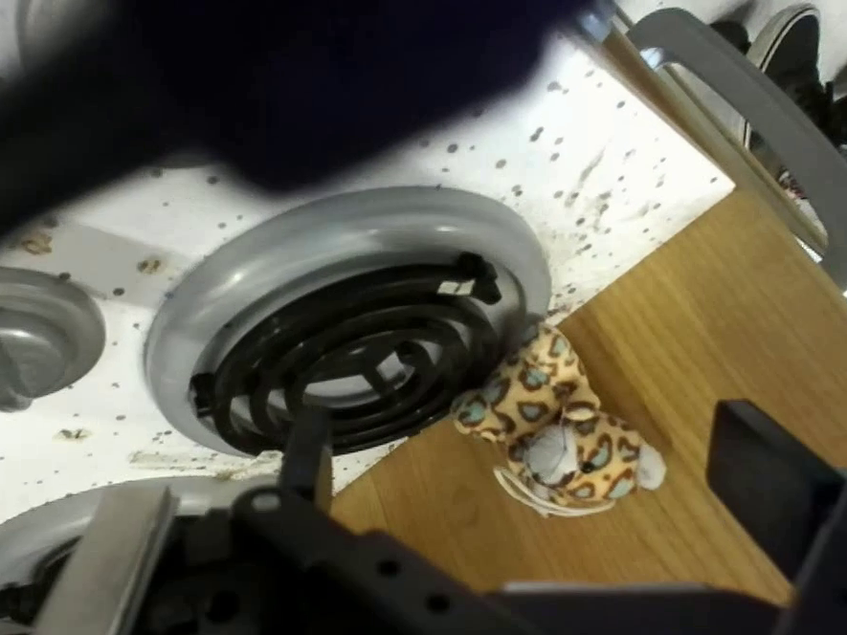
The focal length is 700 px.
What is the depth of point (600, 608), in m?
0.092
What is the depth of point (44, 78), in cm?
12.1
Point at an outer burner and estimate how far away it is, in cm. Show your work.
Pixel: (354, 312)
Edges: (152, 390), (542, 256)
Apparent size = √((542 - 152)² + (390 - 256)²) = 412 px
Physical size ≈ 11.8 cm
Depth = focal length × physical size / apparent size = 700 × 11.8 / 412 = 20.0 cm
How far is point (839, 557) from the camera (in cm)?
9.3
